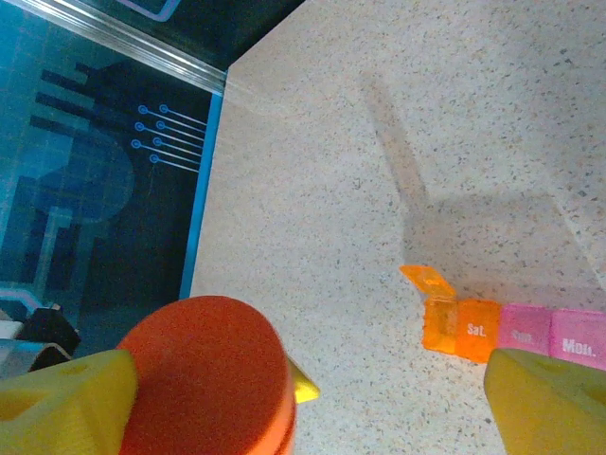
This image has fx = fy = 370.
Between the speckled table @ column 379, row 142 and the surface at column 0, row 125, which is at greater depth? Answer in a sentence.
The surface at column 0, row 125 is further.
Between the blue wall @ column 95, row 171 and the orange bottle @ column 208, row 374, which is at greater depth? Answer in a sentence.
The blue wall is further.
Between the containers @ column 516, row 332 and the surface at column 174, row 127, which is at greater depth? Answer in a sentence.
The surface at column 174, row 127 is further.
